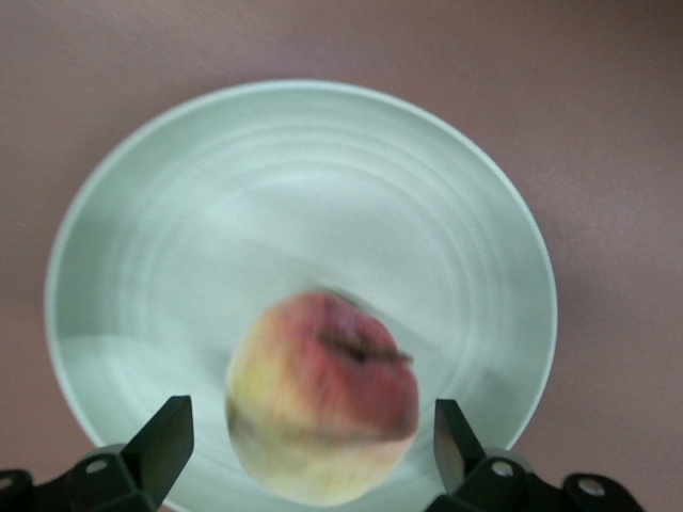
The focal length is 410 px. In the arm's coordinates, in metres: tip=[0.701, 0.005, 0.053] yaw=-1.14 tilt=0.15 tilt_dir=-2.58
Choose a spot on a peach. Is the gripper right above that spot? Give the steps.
Peach: pixel (321, 384)
Spot straight below the gripper: (317, 407)
Gap right in the image: about 0.003 m
Gap up in the image: about 0.018 m
Image right, in the arm's axes = (cos(yaw), sin(yaw)) = (cos(-1.14), sin(-1.14)) = (0.418, -0.909)
Image up, in the arm's axes = (-sin(yaw), cos(yaw)) = (0.909, 0.418)
Move = gap right * image right + gap up * image up = 0.003 * (0.418, -0.909) + 0.018 * (0.909, 0.418) = (0.018, 0.005) m
Target = tip + move = (0.701, 0.005) + (0.018, 0.005) = (0.719, 0.010) m
Distance to move = sqrt(0.018^2 + 0.005^2) = 0.019 m
Lined up (within 0.02 m)? 0.019 < 0.02, so yes
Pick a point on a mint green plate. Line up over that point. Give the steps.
Mint green plate: pixel (269, 191)
Spot straight below the gripper: (317, 407)
Gap right in the image: about -0.021 m
Gap up in the image: about 0.080 m
Image right, in the arm's axes = (cos(yaw), sin(yaw)) = (cos(-1.14), sin(-1.14)) = (0.418, -0.909)
Image up, in the arm's axes = (-sin(yaw), cos(yaw)) = (0.909, 0.418)
Move = gap right * image right + gap up * image up = -0.021 * (0.418, -0.909) + 0.080 * (0.909, 0.418) = (0.064, 0.053) m
Target = tip + move = (0.701, 0.005) + (0.064, 0.053) = (0.765, 0.058) m
Distance to move = sqrt(0.064^2 + 0.053^2) = 0.083 m
Lined up before the move (within 0.02 m)? 0.083 >= 0.02, so no
